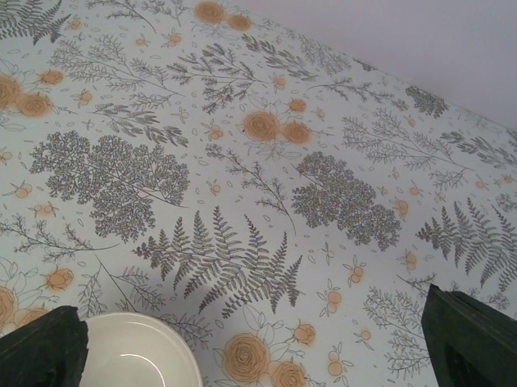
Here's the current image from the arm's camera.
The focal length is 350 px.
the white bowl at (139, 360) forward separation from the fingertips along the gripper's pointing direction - 128 millimeters
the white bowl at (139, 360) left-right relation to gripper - Left
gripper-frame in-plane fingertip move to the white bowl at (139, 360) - 93 millimeters left, 170 millimeters down
